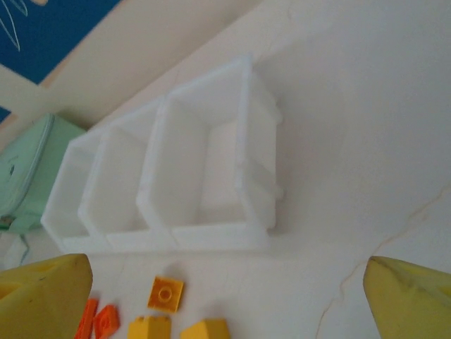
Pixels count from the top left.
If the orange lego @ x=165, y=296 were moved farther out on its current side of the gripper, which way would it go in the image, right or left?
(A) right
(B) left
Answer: B
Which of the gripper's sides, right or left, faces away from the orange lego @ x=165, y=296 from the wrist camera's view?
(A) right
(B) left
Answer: A
